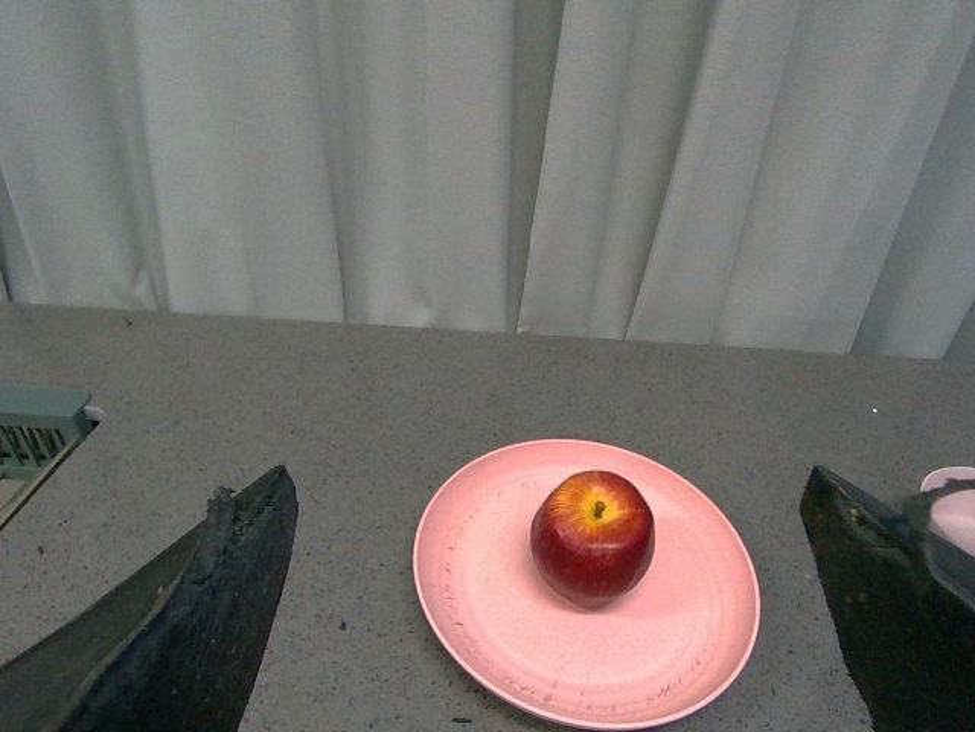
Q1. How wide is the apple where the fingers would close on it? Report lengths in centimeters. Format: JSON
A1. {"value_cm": 8.2}

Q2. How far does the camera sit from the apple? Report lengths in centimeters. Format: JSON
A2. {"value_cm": 37.0}

